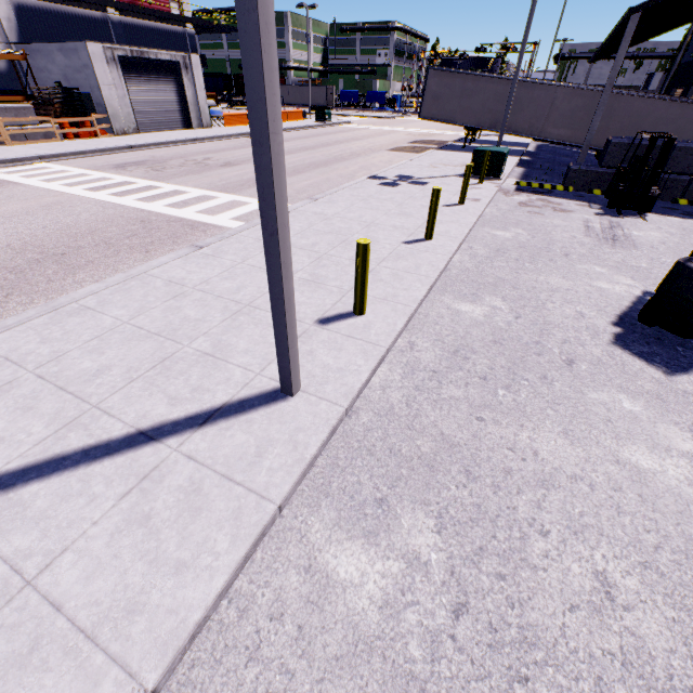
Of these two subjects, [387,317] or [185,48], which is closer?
[387,317]

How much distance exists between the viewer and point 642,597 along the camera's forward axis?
2.65 metres

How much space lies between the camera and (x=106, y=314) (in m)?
5.42

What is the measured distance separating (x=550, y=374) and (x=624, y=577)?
8.37 feet

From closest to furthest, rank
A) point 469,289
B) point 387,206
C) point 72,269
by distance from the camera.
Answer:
1. point 469,289
2. point 72,269
3. point 387,206

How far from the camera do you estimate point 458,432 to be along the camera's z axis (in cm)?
390

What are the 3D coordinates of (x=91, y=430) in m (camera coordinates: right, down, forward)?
(-2.66, 0.87, 3.61)

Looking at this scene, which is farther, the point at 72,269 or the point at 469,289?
the point at 72,269

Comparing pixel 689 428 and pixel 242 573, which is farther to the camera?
pixel 689 428

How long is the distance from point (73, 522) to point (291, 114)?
4526 centimetres

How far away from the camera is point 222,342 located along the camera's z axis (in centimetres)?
491

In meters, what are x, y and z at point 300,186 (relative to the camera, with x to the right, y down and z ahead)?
(-1.87, -6.48, 14.05)

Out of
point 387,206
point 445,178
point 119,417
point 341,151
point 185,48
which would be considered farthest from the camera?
point 185,48

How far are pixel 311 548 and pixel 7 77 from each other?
3717cm

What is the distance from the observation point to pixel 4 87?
2391 cm

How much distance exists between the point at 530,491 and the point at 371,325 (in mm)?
2993

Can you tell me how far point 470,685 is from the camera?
7.31 ft

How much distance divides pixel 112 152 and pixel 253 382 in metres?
22.5

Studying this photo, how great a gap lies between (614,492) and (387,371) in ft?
8.76

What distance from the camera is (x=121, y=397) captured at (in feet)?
13.1

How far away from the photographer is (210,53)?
77312mm

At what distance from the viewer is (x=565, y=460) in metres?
3.63

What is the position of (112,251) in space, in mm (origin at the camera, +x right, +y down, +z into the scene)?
(-5502, -2224, 8133)
